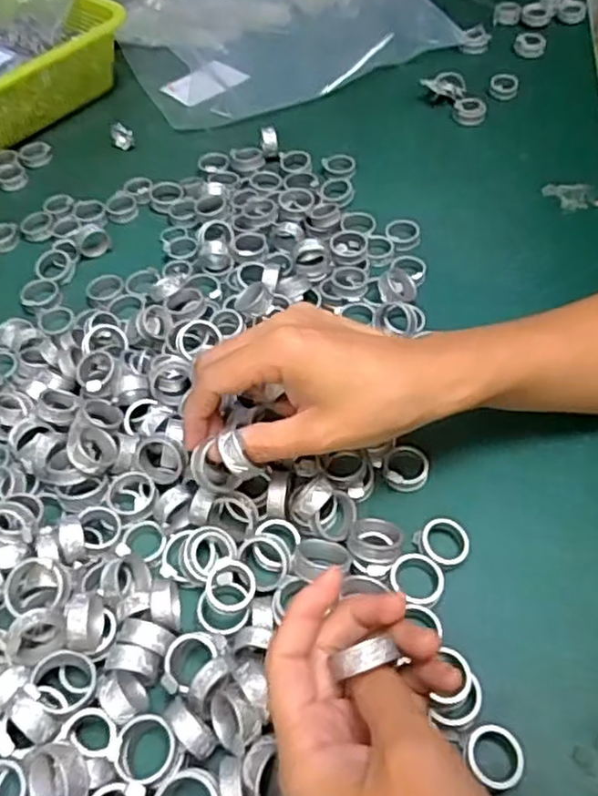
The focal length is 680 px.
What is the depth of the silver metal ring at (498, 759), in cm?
27.5
